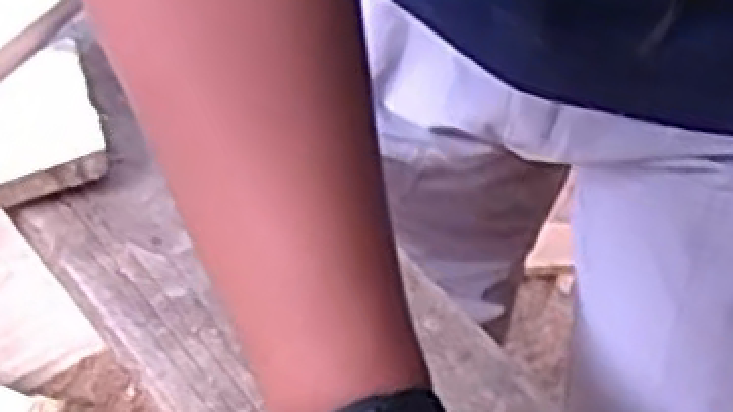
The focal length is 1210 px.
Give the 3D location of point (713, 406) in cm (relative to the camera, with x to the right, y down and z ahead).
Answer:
(16.7, 9.8, 59.8)

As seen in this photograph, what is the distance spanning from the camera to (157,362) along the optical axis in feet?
1.938

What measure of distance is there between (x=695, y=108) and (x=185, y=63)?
25.1 cm

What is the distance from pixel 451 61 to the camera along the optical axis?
2.013 feet

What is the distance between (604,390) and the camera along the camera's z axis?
67.2 cm

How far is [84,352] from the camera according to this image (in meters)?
1.356

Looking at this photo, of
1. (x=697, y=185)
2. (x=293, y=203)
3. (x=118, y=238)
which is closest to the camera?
(x=293, y=203)

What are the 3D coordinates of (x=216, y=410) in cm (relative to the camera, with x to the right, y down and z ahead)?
(-7.2, 9.9, 57.4)

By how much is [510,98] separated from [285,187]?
22.0cm

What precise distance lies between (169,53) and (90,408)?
96.8 cm

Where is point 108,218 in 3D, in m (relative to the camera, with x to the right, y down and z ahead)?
(-0.139, 0.006, 0.646)

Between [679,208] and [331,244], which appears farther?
[679,208]

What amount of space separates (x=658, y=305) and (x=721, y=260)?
5.1 cm

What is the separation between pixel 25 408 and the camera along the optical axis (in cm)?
129.2

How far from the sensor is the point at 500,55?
1.935ft

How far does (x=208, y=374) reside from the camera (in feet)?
1.923

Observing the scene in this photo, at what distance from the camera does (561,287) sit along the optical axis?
145.8 cm

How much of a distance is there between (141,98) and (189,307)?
22.0cm

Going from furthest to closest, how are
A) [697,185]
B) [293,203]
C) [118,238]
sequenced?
1. [118,238]
2. [697,185]
3. [293,203]

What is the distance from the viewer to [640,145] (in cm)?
57.5

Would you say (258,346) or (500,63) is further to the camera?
(500,63)

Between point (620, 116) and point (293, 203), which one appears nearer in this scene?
point (293, 203)

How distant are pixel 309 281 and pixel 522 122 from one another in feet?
0.738
